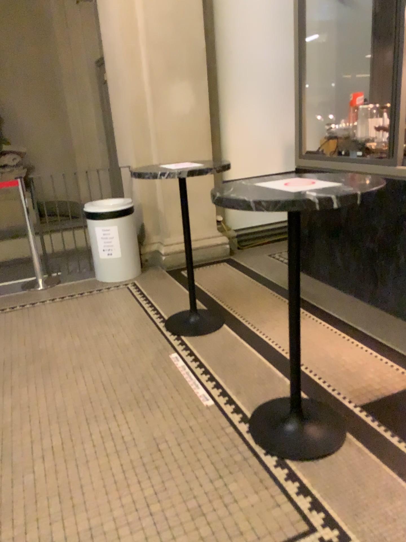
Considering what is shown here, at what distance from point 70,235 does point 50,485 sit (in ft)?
9.75

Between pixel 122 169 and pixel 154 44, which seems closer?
pixel 154 44

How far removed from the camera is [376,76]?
153 inches

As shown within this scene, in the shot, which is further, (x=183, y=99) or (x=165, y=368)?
(x=183, y=99)

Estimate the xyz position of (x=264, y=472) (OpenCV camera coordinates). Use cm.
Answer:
(25, 84, 180)

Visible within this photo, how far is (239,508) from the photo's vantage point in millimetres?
1646

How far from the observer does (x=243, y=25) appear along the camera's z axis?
174 inches

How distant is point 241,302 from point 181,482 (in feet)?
5.95

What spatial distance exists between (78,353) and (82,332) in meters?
0.33

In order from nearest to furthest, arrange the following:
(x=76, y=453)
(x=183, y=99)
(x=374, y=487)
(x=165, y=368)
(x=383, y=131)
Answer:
(x=374, y=487) < (x=76, y=453) < (x=165, y=368) < (x=383, y=131) < (x=183, y=99)

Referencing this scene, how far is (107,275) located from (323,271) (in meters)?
1.94

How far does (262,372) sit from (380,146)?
205 cm

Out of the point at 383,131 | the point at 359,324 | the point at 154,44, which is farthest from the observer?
the point at 154,44

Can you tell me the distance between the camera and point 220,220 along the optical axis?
4.61 metres

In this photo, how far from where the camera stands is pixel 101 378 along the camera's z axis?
8.41 ft

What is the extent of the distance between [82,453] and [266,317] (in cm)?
162

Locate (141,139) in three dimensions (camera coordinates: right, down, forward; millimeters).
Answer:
(-586, -1214, 4312)

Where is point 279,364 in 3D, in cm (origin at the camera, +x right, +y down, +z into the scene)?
(45, 57, 257)

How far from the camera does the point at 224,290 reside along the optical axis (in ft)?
12.2

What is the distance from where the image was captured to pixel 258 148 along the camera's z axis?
4859mm

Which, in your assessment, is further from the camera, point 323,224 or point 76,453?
point 323,224

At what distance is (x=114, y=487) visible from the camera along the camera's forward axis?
1786mm

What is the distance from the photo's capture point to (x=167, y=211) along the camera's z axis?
4.41 meters
